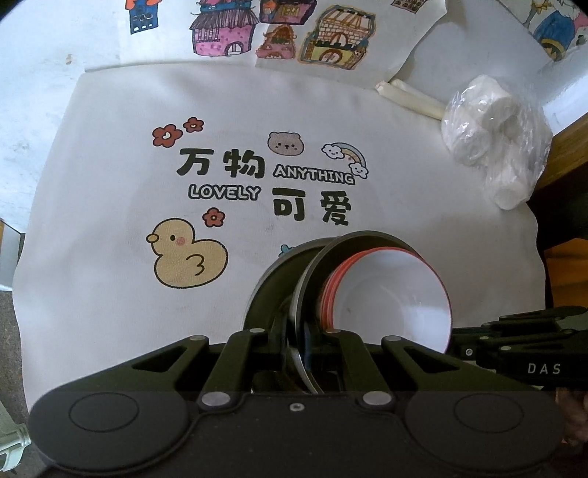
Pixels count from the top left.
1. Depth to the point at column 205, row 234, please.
I'd say 23.2 cm.
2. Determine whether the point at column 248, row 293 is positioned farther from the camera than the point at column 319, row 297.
Yes.
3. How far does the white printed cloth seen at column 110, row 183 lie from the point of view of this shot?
Looks like 21.5 cm.
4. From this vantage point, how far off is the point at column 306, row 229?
Estimated at 26.0 cm.
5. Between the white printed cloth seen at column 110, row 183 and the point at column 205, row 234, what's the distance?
Looks like 11.4 cm.
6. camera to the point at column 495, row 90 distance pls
24.7 cm from the camera.
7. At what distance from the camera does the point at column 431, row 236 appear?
Approximately 30.7 cm.
